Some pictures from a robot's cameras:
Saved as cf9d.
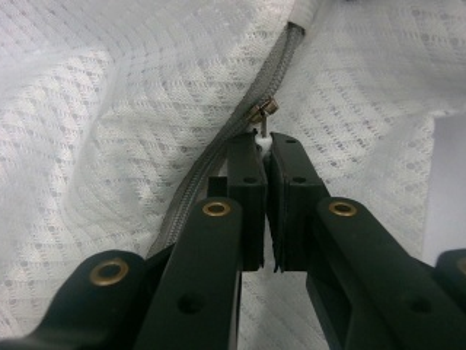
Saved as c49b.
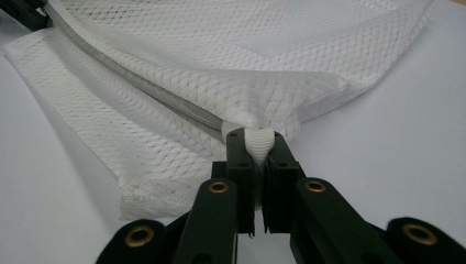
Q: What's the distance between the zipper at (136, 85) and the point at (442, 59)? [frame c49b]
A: Roughly 30.3 cm in a straight line.
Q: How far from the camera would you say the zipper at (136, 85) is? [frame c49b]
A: 20.1 cm from the camera.
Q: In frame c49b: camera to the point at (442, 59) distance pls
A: About 24.5 cm.
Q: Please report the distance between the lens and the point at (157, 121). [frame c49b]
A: 18.6 cm or so.
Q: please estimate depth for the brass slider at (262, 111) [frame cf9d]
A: It's about 10.1 cm away.
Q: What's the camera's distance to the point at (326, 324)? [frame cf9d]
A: Looks like 6.3 cm.
